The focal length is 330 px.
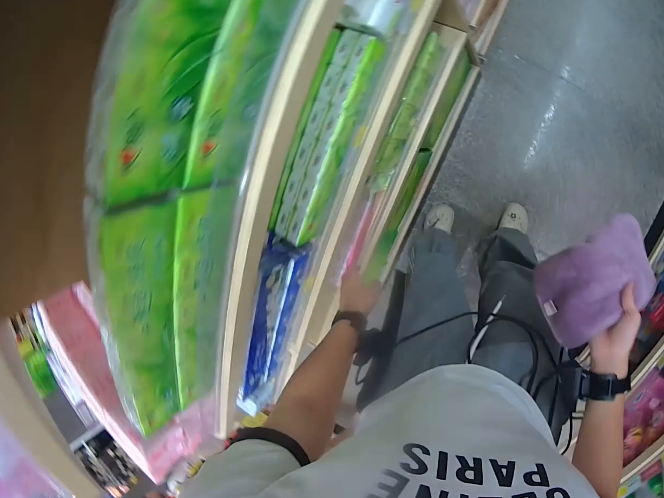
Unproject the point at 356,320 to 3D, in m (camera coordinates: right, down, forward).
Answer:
(0.039, 0.119, 0.543)

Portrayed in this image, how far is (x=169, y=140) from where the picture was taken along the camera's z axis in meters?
0.208

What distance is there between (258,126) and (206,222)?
0.322 ft

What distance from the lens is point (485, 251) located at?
1.067 metres

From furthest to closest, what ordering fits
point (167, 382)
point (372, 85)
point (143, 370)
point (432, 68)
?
point (432, 68) → point (372, 85) → point (167, 382) → point (143, 370)

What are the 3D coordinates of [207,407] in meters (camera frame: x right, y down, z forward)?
(-0.203, 0.243, 0.452)

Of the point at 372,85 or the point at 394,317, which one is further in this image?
the point at 394,317

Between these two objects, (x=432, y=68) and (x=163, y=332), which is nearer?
(x=163, y=332)

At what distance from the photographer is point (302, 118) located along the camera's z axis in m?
0.448

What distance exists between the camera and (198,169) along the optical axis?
0.818 feet

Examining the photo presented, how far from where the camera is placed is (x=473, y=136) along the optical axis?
3.516ft

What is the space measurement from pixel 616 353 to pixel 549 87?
1.015 meters

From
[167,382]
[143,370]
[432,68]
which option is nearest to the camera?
[143,370]

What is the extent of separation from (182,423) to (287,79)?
46.7 centimetres

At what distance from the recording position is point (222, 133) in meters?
0.249

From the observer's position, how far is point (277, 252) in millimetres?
535

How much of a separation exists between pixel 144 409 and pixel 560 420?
0.580m

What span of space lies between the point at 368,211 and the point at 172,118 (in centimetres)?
57.9

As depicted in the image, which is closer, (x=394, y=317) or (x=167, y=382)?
(x=167, y=382)

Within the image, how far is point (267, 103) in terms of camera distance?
264mm

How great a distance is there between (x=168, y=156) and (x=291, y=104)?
0.397ft

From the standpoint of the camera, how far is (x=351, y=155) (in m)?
0.482

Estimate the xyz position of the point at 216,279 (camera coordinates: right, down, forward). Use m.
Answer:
(-0.125, 0.032, 0.341)
